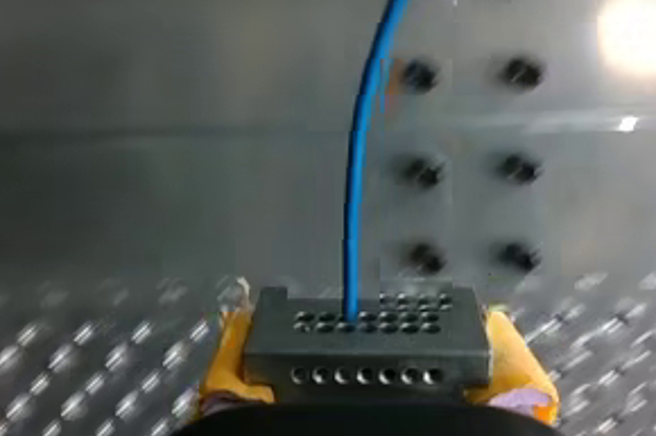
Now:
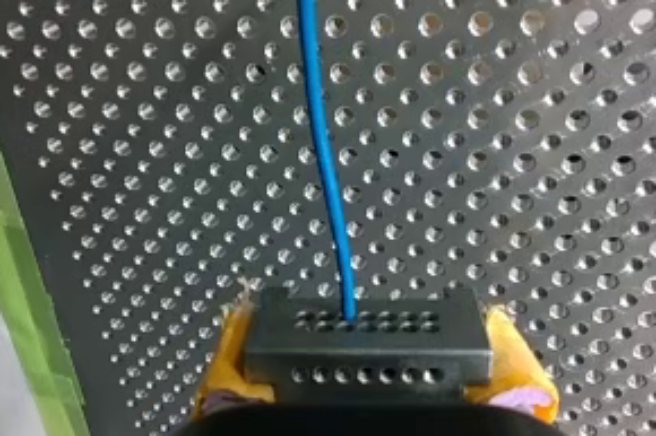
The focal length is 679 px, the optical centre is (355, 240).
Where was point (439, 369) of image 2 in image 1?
moved
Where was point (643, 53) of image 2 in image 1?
out of view
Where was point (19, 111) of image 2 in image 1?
out of view
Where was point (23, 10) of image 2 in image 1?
out of view
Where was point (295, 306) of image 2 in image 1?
on the gripper
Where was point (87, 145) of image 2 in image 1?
out of view
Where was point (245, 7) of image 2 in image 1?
out of view
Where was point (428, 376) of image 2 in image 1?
moved
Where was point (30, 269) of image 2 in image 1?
out of view
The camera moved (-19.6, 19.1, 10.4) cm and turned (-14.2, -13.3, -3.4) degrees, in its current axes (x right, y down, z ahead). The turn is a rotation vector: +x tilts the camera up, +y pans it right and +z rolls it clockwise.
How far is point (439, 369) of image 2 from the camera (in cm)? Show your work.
Match in image 1: it moved, so can't triangulate
Estimated depth ≈ 11.2 cm
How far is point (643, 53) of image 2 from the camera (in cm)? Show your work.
Match in image 1: out of view, so can't triangulate
Estimated depth ≈ 26.2 cm
